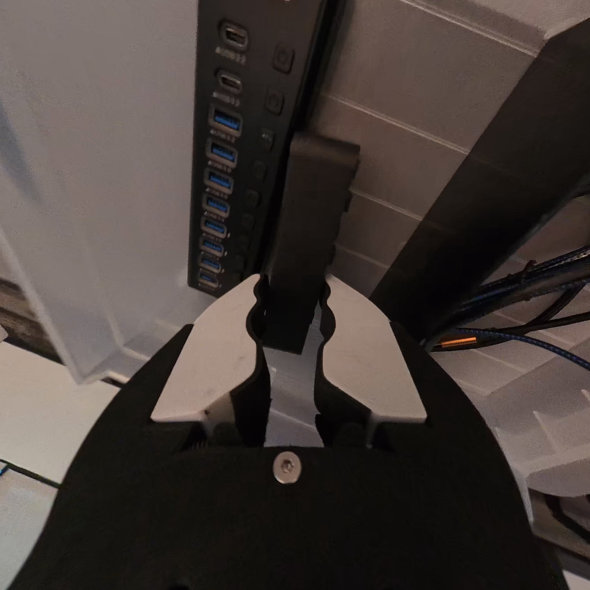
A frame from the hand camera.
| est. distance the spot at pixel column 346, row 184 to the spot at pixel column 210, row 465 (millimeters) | 95 |
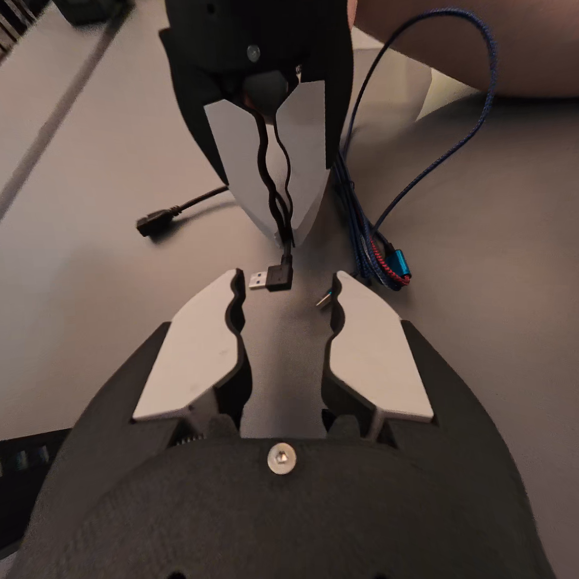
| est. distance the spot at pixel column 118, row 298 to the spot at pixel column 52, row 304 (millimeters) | 62 |
